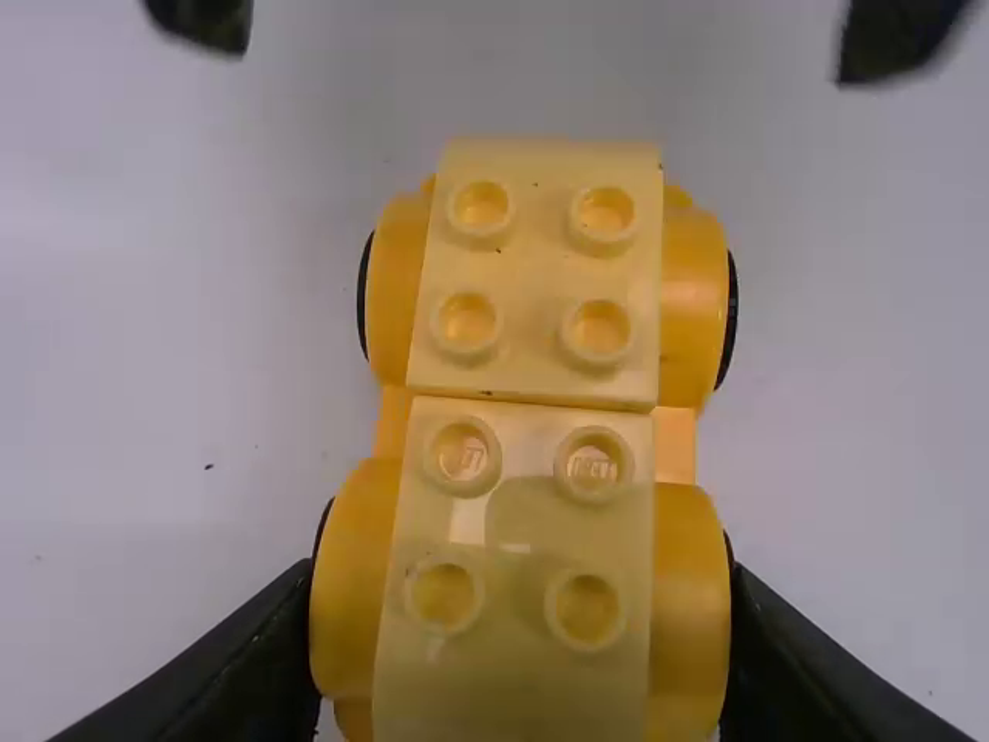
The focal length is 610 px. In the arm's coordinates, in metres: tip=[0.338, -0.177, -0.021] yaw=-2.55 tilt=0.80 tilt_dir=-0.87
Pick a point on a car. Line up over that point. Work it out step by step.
Car: at (533, 356)
Going straight down, the gripper lands at: (510, 595)
Error right in the image: about 0.007 m
Error up in the image: about 0.028 m
Image right, in the arm's axes = (cos(yaw), sin(yaw)) = (cos(-2.55), sin(-2.55)) = (-0.830, -0.558)
Image up, in the arm's axes = (-sin(yaw), cos(yaw)) = (0.558, -0.830)
Move = error right * image right + error up * image up = 0.007 * (-0.830, -0.558) + 0.028 * (0.558, -0.830) = (0.010, -0.027) m
Target = tip + move = (0.338, -0.177) + (0.010, -0.027) = (0.348, -0.204) m
Distance to move = sqrt(0.010^2 + (-0.027)^2) = 0.029 m
Lined up already (within 0.02 m)? 0.029 >= 0.02, so no
